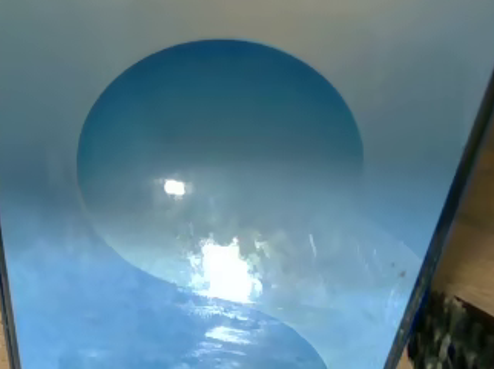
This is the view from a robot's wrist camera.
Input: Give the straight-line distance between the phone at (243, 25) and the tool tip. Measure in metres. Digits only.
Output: 0.058
